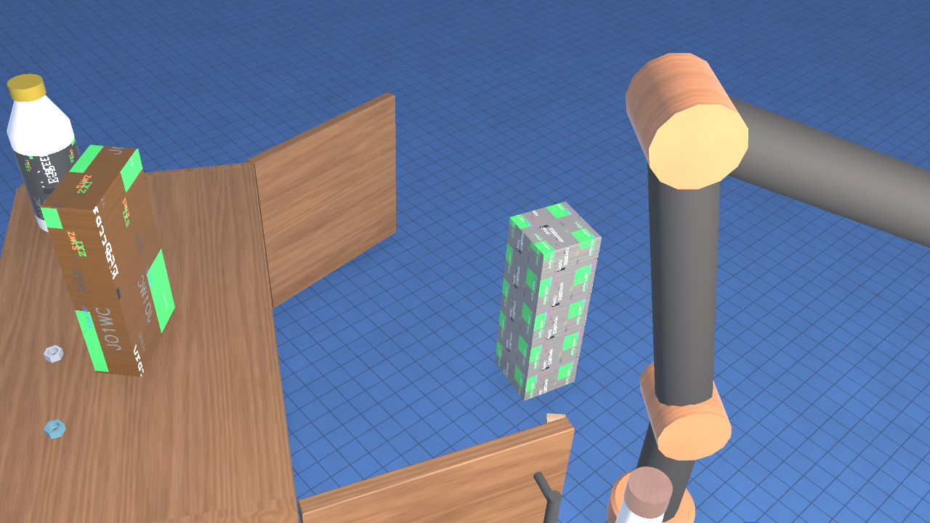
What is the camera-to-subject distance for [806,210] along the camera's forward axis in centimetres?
135.7

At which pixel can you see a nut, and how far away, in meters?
[54, 426], 0.677 meters

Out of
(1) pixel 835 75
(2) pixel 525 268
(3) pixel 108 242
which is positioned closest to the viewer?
(3) pixel 108 242

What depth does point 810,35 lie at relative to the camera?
6.123 feet

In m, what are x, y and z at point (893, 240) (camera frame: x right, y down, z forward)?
(0.655, -0.032, 1.306)

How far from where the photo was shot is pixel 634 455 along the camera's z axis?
969 millimetres

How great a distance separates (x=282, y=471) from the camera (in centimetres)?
65.7

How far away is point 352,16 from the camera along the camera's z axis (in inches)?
72.18

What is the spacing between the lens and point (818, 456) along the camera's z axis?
981mm

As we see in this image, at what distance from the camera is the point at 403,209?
130.8 cm

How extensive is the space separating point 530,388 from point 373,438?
0.19 metres

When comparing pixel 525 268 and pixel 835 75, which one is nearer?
pixel 525 268

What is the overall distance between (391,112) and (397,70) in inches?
21.97

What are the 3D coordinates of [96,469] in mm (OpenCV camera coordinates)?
(-281, 159, 650)

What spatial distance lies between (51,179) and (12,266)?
0.09 m

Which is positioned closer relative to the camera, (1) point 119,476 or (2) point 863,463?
(1) point 119,476

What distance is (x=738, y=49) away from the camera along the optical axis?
1799 mm

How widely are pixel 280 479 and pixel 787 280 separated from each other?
842 mm
